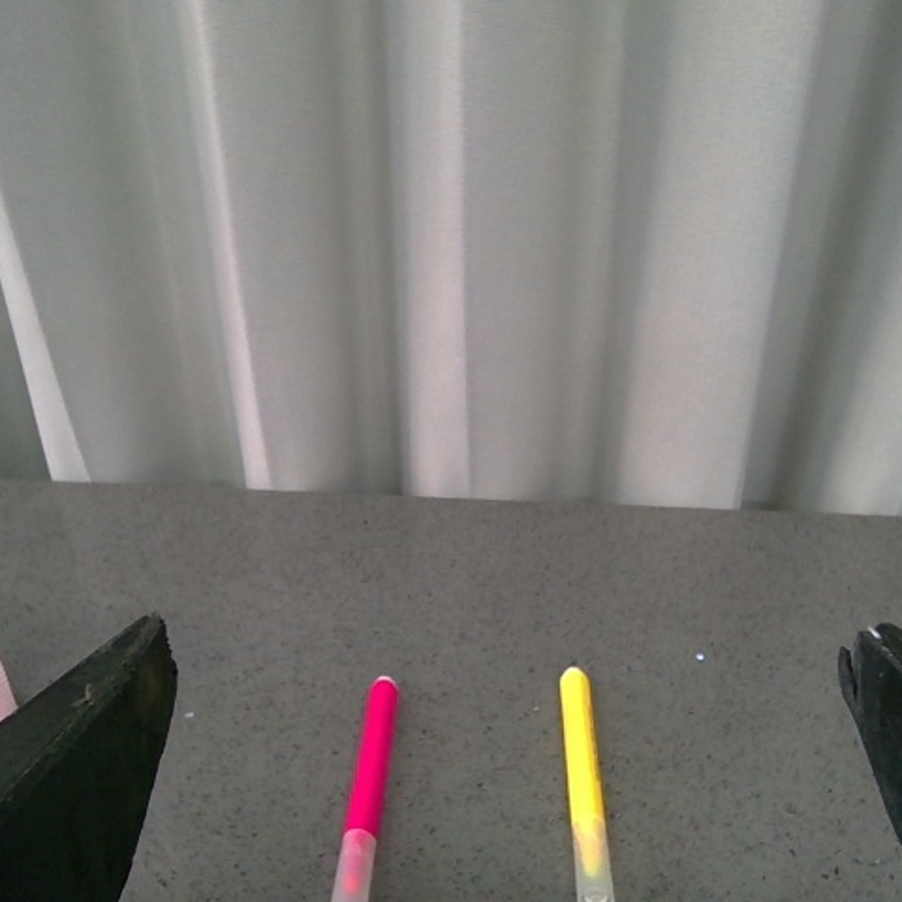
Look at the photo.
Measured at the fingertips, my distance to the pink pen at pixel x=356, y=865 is 298 millimetres.
